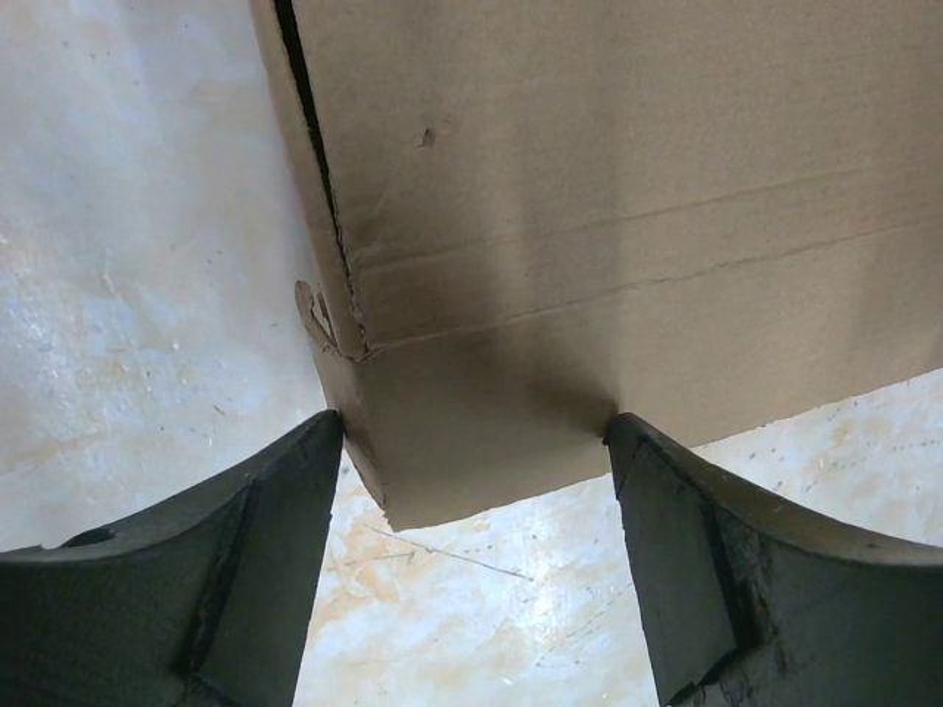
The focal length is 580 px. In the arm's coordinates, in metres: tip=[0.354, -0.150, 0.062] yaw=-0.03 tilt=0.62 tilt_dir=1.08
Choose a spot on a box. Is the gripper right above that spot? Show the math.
Box: at (587, 209)
Spot straight below the gripper: (482, 428)
Offset right in the image ≈ 0.018 m
Offset up in the image ≈ 0.056 m
Image right, in the arm's axes = (cos(yaw), sin(yaw)) = (cos(-0.03), sin(-0.03)) = (1.000, -0.030)
Image up, in the arm's axes = (-sin(yaw), cos(yaw)) = (0.030, 1.000)
Move = offset right × image right + offset up × image up = 0.018 × (1.000, -0.030) + 0.056 × (0.030, 1.000) = (0.020, 0.055) m
Target = tip + move = (0.354, -0.150) + (0.020, 0.055) = (0.374, -0.095) m
Length of the move = √(0.020² + 0.055²) = 0.059 m
Lined up (within 0.02 m)? 0.059 ≥ 0.02, so no
